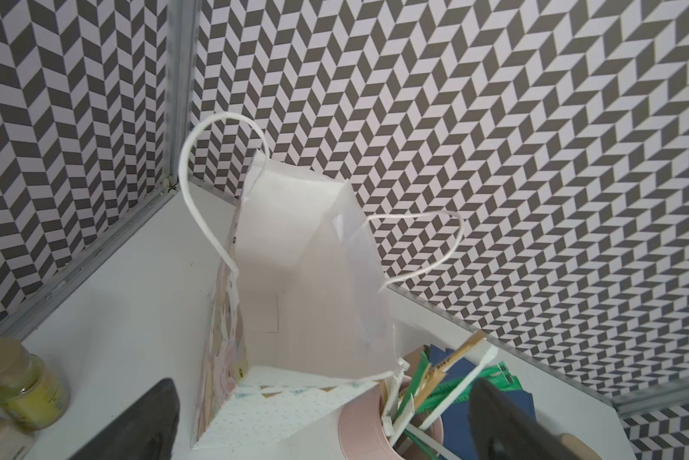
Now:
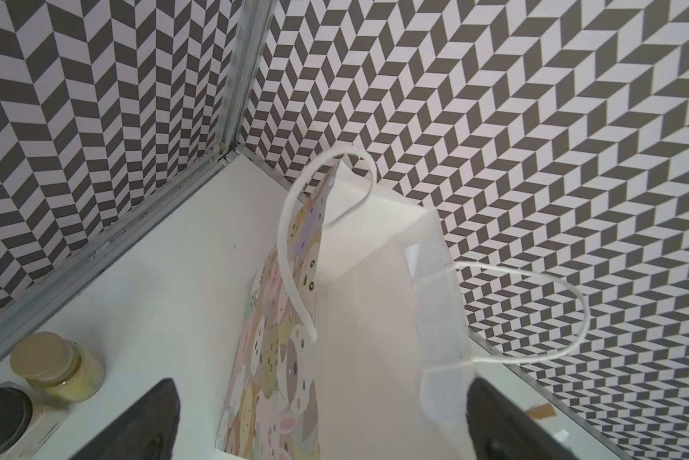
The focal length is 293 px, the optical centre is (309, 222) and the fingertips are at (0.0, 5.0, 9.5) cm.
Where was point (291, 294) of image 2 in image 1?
[220, 252]
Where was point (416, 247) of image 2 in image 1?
[341, 216]
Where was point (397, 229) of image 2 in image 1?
[326, 207]
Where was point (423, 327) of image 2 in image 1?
[352, 277]
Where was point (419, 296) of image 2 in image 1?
[348, 254]
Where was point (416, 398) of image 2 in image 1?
[354, 332]
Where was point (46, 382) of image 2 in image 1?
[6, 388]
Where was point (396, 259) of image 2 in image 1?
[329, 232]
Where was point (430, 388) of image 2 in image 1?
[362, 321]
